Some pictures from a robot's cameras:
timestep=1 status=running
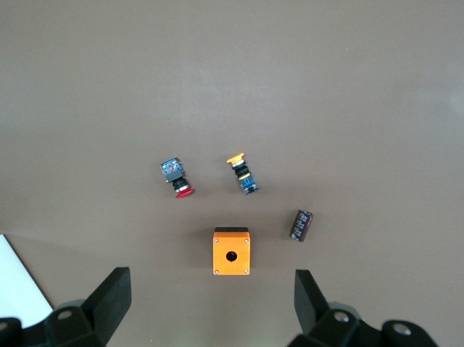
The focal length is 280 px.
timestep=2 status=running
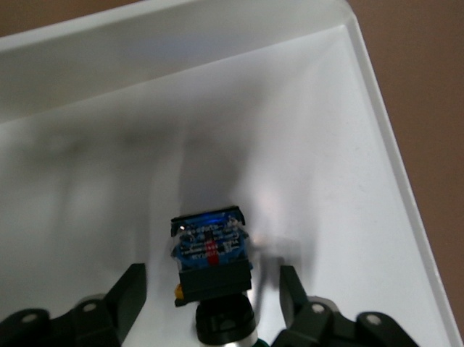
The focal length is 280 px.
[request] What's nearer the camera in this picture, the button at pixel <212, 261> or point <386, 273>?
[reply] The button at pixel <212, 261> is closest.
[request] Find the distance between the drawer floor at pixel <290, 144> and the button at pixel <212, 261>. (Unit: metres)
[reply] About 0.085 meters apart.
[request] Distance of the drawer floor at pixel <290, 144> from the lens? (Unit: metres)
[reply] The depth is 0.173 meters.
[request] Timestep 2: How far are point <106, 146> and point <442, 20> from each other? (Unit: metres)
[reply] Roughly 0.252 meters in a straight line.
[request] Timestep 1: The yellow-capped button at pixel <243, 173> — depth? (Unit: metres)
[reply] 0.557 meters, roughly.
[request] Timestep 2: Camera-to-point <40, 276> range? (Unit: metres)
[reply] Somewhere near 0.165 meters.
